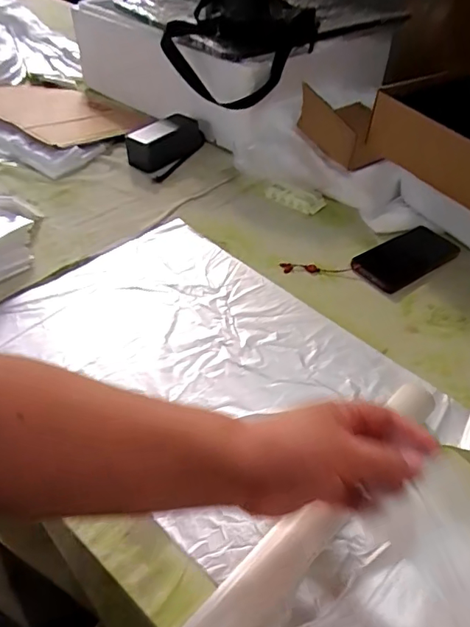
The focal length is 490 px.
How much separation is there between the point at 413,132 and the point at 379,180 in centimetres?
19.7

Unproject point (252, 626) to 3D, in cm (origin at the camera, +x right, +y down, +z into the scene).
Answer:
(1.2, 22.2, 34.0)

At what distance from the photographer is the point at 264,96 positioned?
83.1cm

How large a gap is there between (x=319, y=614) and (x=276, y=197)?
0.600m

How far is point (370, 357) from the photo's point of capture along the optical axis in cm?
56.4

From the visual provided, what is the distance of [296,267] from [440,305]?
0.198 meters

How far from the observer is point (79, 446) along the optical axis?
1.025 feet

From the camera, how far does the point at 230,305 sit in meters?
0.623

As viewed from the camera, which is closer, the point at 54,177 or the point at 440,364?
the point at 440,364

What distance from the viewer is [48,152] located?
2.794 ft

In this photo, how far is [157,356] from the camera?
555mm

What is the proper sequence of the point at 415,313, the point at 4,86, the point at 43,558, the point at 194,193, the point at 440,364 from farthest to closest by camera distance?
1. the point at 4,86
2. the point at 194,193
3. the point at 415,313
4. the point at 440,364
5. the point at 43,558

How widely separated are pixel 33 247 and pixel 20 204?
58 millimetres

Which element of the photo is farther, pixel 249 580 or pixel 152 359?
pixel 152 359

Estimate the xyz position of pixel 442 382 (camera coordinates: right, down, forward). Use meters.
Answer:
(0.236, 0.078, 0.545)

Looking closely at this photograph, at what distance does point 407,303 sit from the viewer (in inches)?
25.10

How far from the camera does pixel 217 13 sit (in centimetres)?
84.4

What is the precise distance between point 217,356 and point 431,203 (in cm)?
45.6

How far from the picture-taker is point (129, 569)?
388 millimetres

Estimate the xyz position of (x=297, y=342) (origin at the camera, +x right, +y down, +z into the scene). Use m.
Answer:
(0.075, 0.034, 0.583)

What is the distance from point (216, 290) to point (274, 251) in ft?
0.393

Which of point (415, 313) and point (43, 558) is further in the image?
point (415, 313)

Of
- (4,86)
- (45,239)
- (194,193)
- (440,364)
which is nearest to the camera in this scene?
(440,364)
